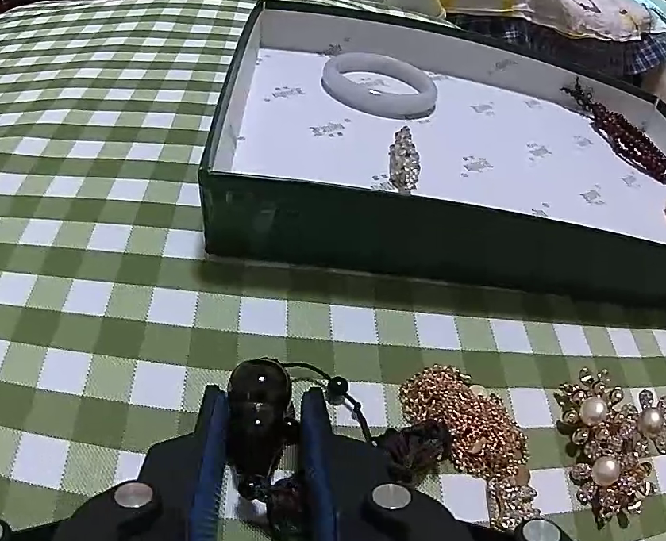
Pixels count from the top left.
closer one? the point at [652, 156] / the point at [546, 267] The point at [546, 267]
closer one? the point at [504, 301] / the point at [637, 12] The point at [504, 301]
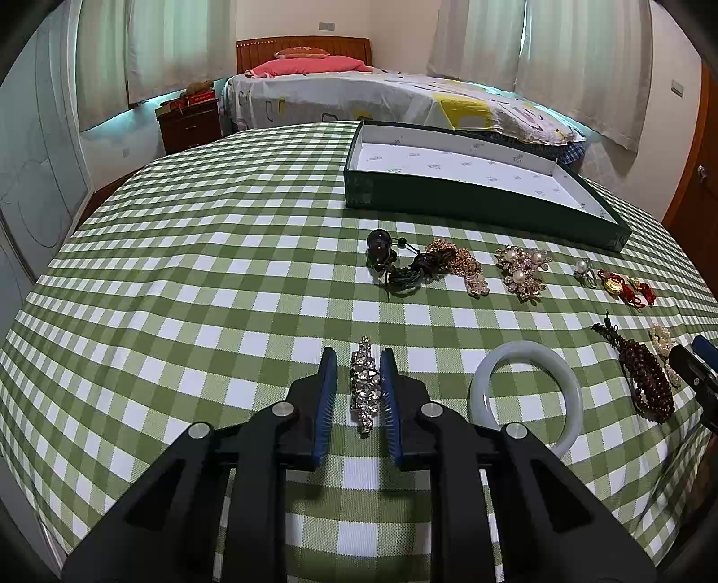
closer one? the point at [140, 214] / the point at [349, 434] The point at [349, 434]
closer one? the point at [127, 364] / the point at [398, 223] The point at [127, 364]
